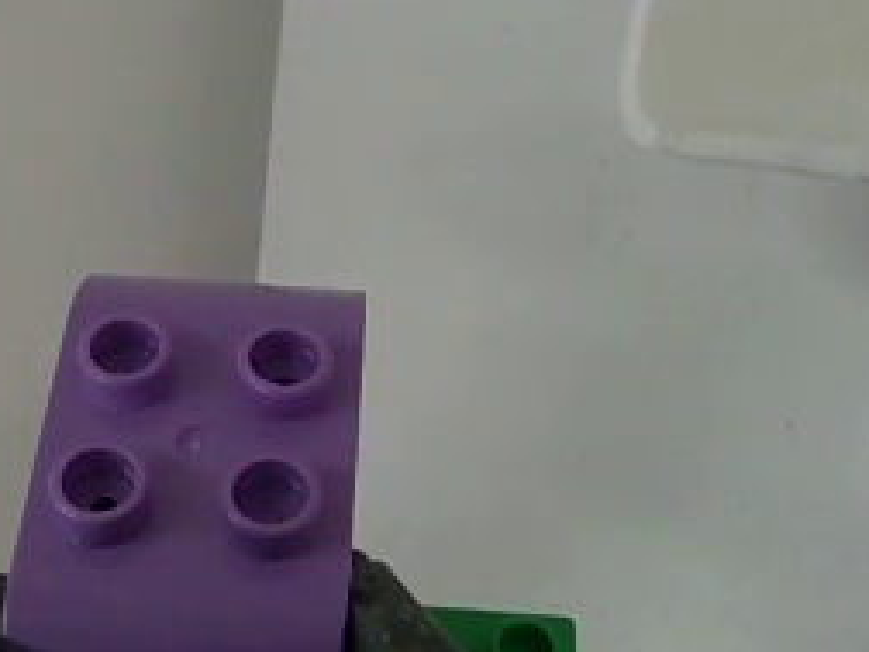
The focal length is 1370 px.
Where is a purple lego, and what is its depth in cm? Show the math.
Location: (177, 595)
Opposite edges: (9, 593), (343, 620)
Apparent size = sqrt((343 - 9)^2 + (620 - 593)^2) = 335 px
Actual size ≈ 3.1 cm
Depth = focal length * actual size / apparent size = 1370 * 3.1 / 335 = 12.7 cm
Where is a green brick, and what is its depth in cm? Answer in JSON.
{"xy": [522, 650], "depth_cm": 14.4}
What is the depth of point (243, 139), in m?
0.782
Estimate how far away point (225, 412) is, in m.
0.136
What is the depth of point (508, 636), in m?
0.144
